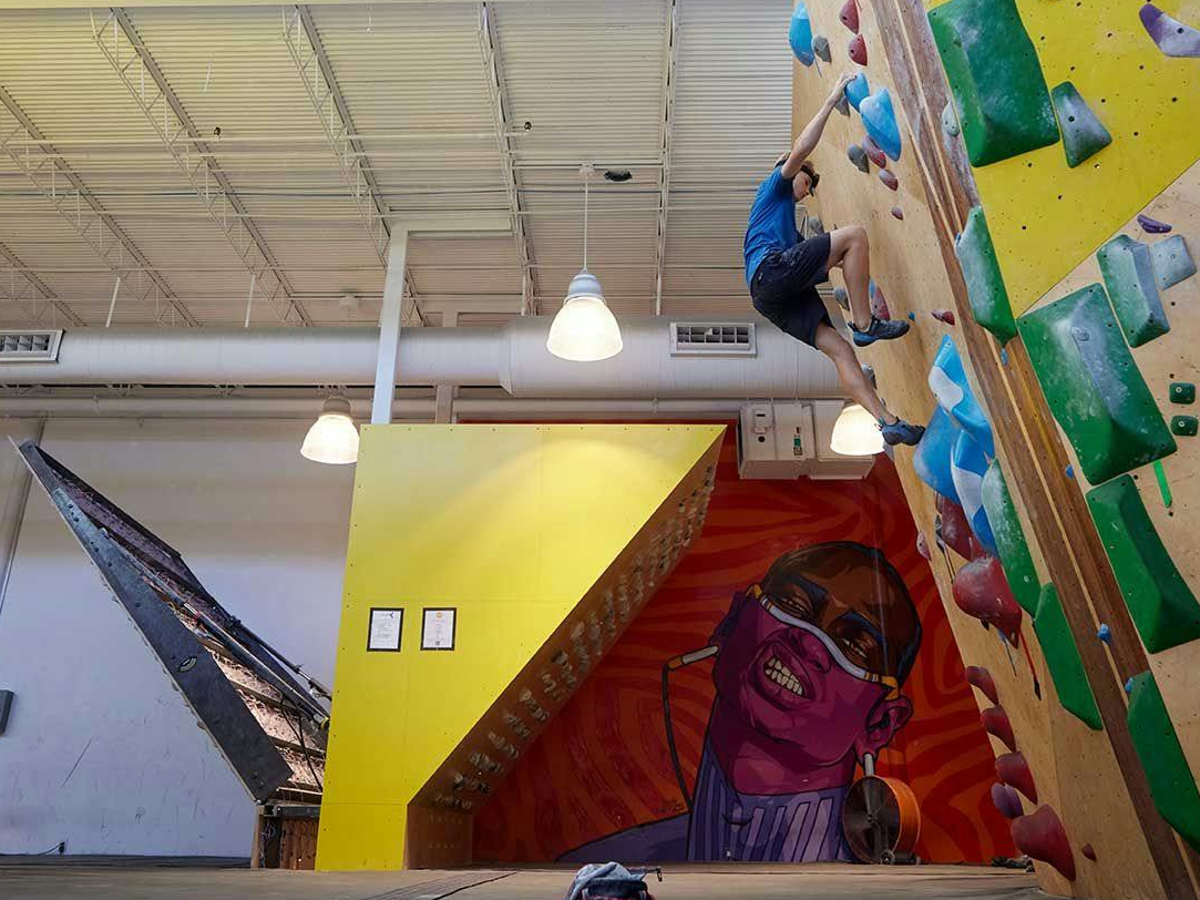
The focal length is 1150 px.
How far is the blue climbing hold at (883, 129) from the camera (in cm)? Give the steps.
Edges: (874, 88), (896, 161)
Physical size ~ 20.1 cm
Size in pixels = sqrt((896 - 874)**2 + (161 - 88)**2) = 76 px
Distance = focal length * physical size / size in pixels = 1150 * 20.1 / 76 = 304.1 cm
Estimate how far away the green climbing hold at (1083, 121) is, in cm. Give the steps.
Edges: (1052, 88), (1096, 155)
Physical size ~ 15.8 cm
Size in pixels = sqrt((1096 - 1052)**2 + (155 - 88)**2) = 80 px
Distance = focal length * physical size / size in pixels = 1150 * 15.8 / 80 = 227.1 cm
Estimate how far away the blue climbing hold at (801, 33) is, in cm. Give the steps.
Edges: (796, 3), (809, 66)
Physical size ~ 21.1 cm
Size in pixels = sqrt((809 - 796)**2 + (66 - 3)**2) = 64 px
Distance = focal length * physical size / size in pixels = 1150 * 21.1 / 64 = 379.1 cm
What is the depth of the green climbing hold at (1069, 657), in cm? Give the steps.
Edges: (1041, 587), (1091, 729)
Physical size ~ 35.2 cm
Size in pixels = sqrt((1091 - 1041)**2 + (729 - 587)**2) = 151 px
Distance = focal length * physical size / size in pixels = 1150 * 35.2 / 151 = 268.1 cm
